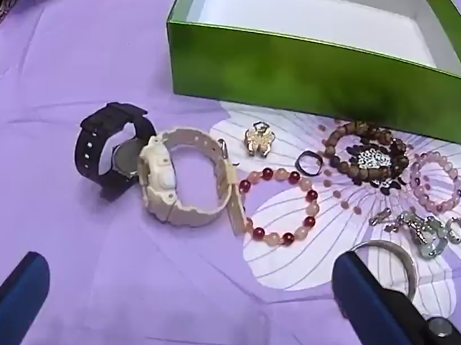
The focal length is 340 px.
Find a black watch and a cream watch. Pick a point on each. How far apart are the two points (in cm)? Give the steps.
Black watch: at (112, 117), depth ≈ 19.1 cm
Cream watch: at (156, 168), depth ≈ 19.6 cm
Difference across the image ≈ 3.8 cm
Depth difference = 19.6 - 19.1 = 0.5 cm
Distance = √(difference across the image² + depth difference²) = √(3.8² + 0.5²) = 3.8 cm
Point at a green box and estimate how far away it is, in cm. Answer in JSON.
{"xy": [280, 21], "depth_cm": 33.3}
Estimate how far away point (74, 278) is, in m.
0.200
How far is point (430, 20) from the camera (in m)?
0.309
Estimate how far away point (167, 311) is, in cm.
18.9
